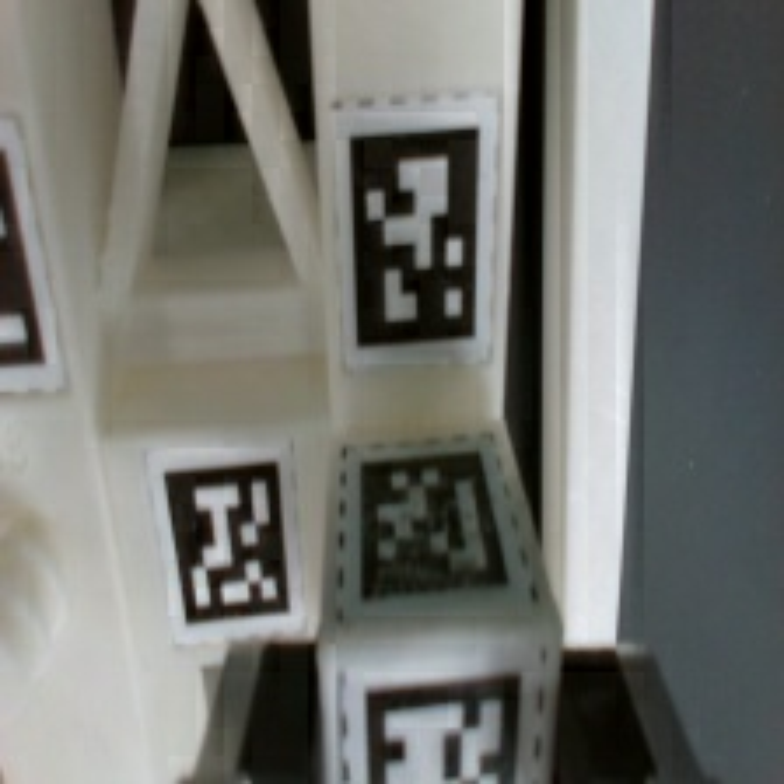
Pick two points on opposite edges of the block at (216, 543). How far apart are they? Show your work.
Real size ≈ 2.8 cm
Edges: (161, 548), (294, 537)
Size in pixels = √((294 − 161)² + (548 − 537)²) = 133 px
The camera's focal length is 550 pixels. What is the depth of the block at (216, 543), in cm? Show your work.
Depth = focal length × real size ÷ size in pixels = 550 × 2.8 ÷ 133 = 11.6 cm
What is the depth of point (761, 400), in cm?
22.0
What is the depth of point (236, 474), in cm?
11.5
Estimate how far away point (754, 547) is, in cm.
24.1
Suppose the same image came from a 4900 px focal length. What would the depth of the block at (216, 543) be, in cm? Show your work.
Depth = focal length × real size ÷ size in pixels = 4900 × 2.8 ÷ 133 = 103.2 cm
